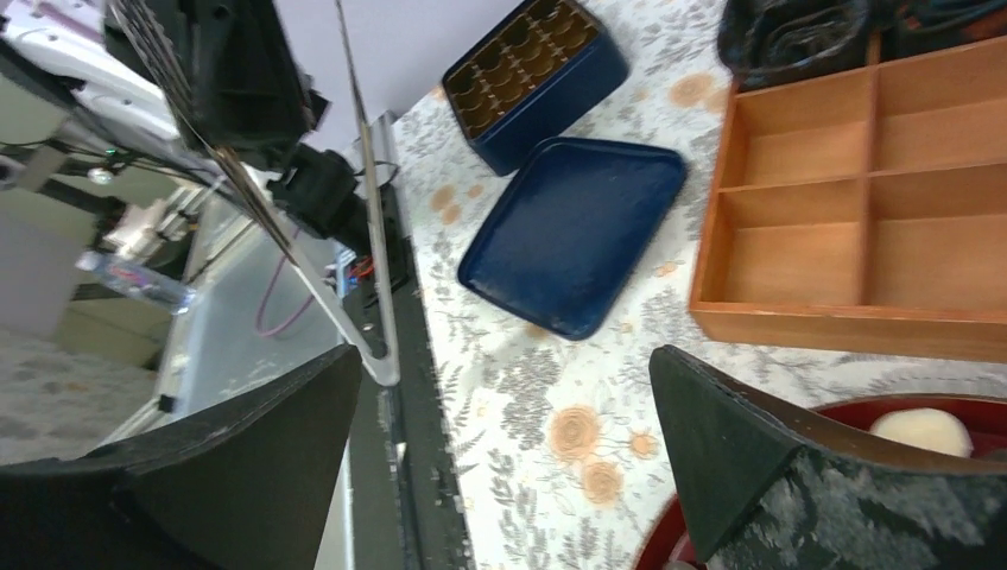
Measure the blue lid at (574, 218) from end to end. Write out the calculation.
Actual size ≈ 19.0 cm
Edge pixels: (518, 315), (619, 143)
Size in the image = √((619 - 518)² + (315 - 143)²) = 199 px
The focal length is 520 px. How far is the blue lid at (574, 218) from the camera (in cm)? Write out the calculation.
Depth = focal length × actual size / size in the image = 520 × 19.0 / 199 = 49.6 cm
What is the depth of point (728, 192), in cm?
34.0
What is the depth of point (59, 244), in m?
2.21
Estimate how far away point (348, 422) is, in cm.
13.7
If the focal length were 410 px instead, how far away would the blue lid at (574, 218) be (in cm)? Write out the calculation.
Depth = focal length × actual size / size in the image = 410 × 19.0 / 199 = 39.1 cm
